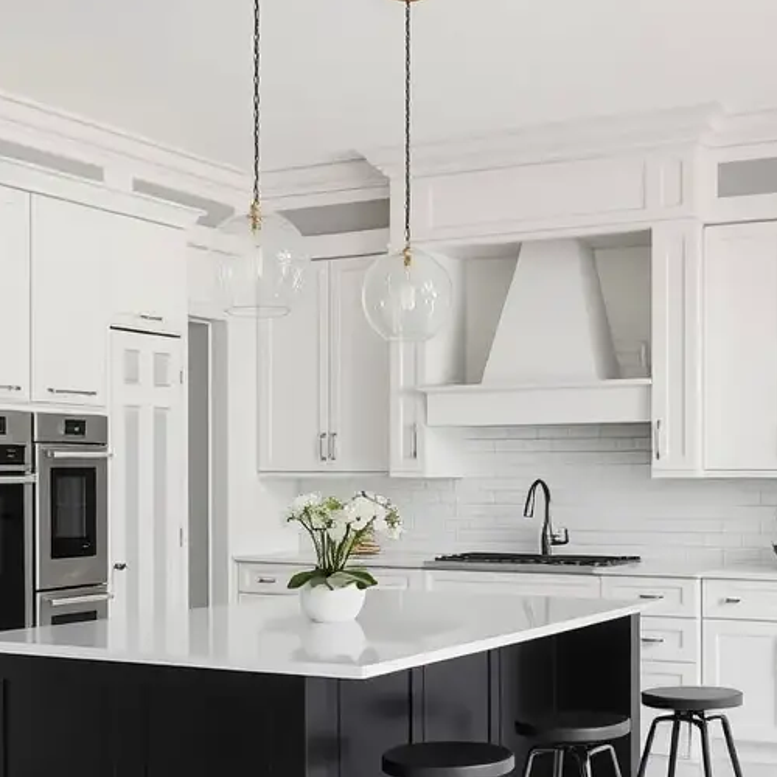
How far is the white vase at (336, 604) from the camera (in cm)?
401.2
